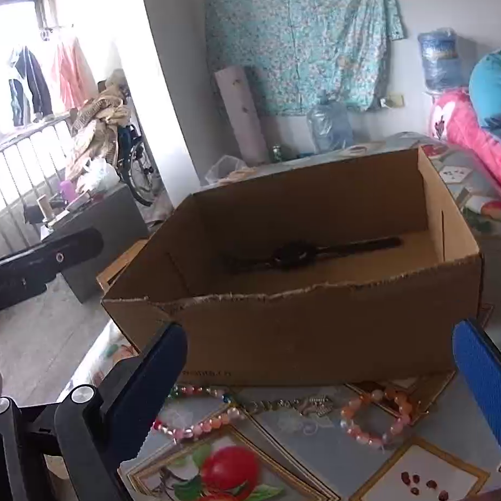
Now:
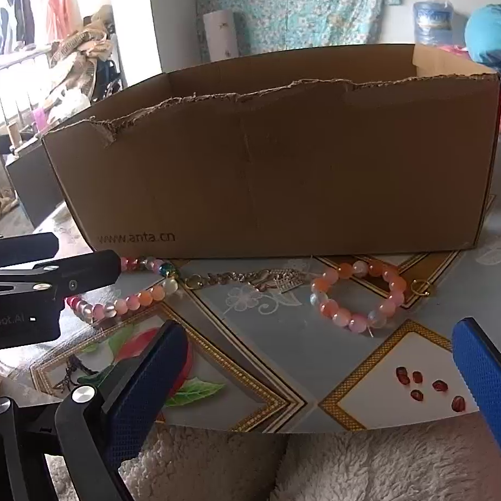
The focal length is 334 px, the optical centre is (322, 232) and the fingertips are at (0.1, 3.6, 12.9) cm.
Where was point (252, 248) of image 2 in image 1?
[294, 382]
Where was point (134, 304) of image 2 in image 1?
[207, 428]
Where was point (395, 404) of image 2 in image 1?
[399, 498]
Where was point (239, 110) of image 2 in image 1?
[269, 306]
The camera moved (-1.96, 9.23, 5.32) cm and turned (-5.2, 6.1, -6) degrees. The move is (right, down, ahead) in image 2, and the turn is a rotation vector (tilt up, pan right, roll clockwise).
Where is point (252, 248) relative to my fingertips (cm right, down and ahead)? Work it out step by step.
Same point in image 1: (294, 382)
Lens distortion: too large to triangulate
Depth ~ 23.2 cm
Right of the camera = (x - centre x) * depth / focal length = (252 - 322) * 23.2 / 334 = -4.9 cm
Down from the camera = (y - centre y) * depth / focal length = (248 - 232) * 23.2 / 334 = 1.1 cm
Offset = (right, down, depth) - fingertips = (-4.9, 1.1, 23.2) - (0.1, 3.6, 12.9) = (-5.0, -2.5, 10.3) cm
Between the fingers? no
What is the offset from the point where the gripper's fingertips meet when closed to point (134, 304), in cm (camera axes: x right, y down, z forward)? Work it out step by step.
Same point in image 1: (207, 428)
Lens distortion: too large to triangulate
Depth ~ 19.3 cm
Right of the camera ~ -12.5 cm
Down from the camera ~ 4.8 cm
Offset = (right, down, depth) - fingertips = (-12.5, 4.8, 19.3) - (0.1, 3.6, 12.9) = (-12.6, 1.2, 6.4) cm
Between the fingers? no
